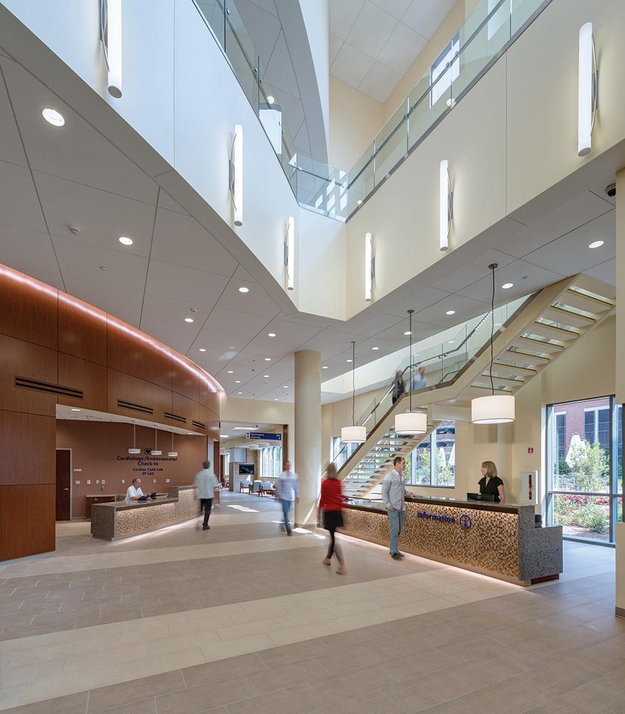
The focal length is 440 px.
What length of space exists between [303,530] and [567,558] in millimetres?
5947

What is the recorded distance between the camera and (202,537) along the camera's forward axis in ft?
34.8

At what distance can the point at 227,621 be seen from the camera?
487 cm

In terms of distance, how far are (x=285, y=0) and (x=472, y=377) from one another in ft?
30.2

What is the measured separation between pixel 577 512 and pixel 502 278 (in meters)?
6.62

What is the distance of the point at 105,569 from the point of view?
732cm

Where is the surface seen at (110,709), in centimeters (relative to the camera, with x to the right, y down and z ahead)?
(-144, 252, 314)

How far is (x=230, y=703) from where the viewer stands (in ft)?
10.6

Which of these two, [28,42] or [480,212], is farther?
[480,212]

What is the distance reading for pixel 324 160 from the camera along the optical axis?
15195mm

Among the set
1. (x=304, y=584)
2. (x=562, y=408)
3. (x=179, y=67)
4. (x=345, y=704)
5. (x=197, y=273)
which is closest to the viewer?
(x=345, y=704)

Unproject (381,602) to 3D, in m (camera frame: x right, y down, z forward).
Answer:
(0.87, 3.08, 5.52)

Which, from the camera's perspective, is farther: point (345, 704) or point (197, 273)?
point (197, 273)

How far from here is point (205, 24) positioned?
5680 mm

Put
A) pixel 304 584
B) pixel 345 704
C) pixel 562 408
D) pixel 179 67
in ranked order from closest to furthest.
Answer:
pixel 345 704 → pixel 179 67 → pixel 304 584 → pixel 562 408

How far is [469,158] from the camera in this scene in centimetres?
665

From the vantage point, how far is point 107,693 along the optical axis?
336 centimetres

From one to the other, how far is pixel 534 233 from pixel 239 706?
656 centimetres

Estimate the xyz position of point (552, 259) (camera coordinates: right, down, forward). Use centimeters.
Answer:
(394, -160, 721)

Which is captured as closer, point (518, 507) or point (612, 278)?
point (518, 507)

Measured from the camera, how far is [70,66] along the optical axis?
11.6ft

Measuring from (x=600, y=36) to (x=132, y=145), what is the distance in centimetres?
508

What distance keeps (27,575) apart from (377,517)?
638cm
